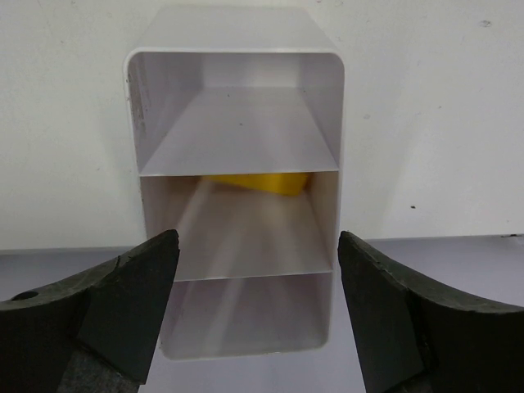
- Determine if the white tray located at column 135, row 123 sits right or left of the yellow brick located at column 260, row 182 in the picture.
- left
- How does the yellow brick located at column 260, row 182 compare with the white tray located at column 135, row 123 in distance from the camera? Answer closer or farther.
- farther
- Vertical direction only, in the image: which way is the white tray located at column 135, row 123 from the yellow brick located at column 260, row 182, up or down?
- up
